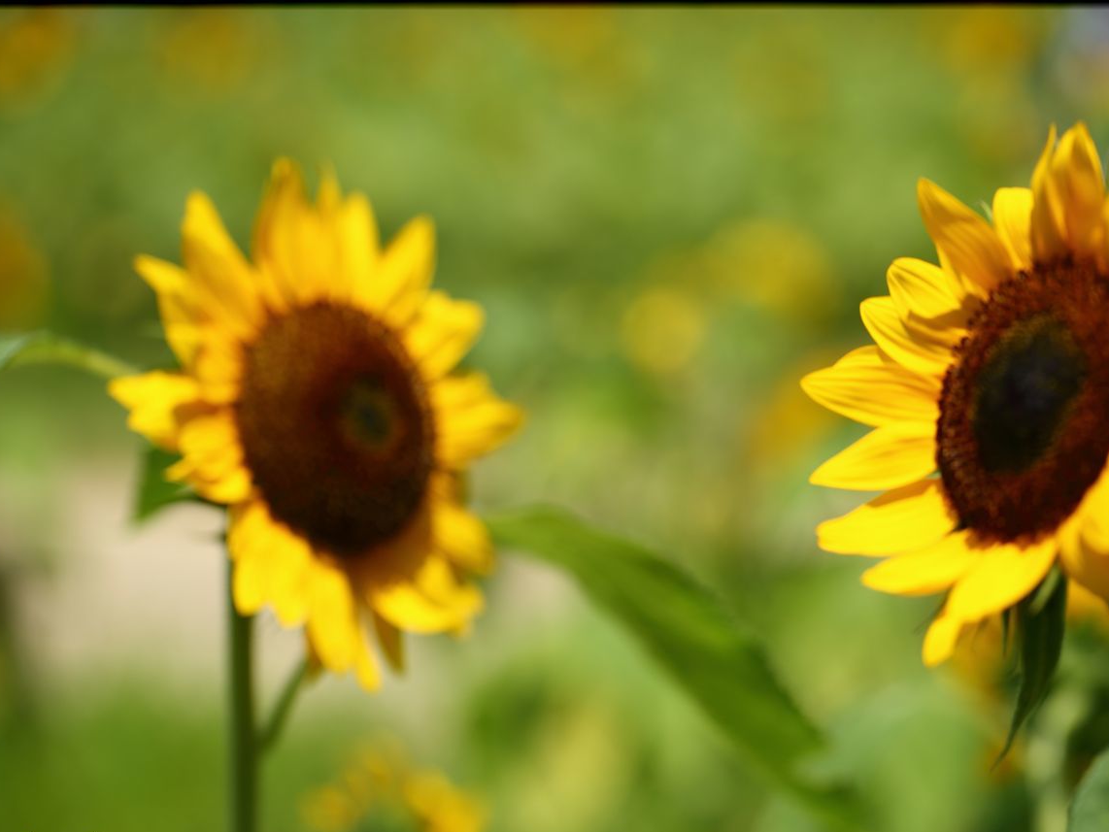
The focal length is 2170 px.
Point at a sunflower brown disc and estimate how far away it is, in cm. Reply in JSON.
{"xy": [1035, 400], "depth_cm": 52.8}
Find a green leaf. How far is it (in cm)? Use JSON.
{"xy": [676, 632], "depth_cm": 66.9}
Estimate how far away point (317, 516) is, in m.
0.67
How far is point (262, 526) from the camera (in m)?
0.66
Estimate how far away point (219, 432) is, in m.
0.66
